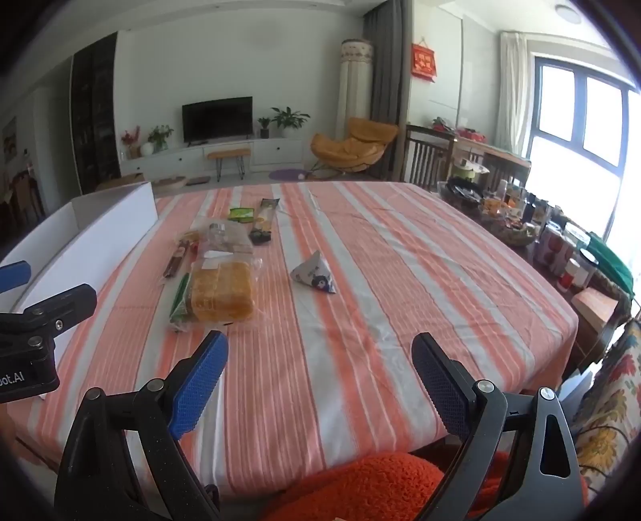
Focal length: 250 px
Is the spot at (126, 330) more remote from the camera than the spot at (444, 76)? nope
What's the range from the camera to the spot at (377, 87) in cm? ~226 cm
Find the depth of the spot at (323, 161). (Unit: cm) ~210 cm
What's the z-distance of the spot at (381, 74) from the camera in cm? ~214 cm
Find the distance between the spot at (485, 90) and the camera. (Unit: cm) ~206 cm
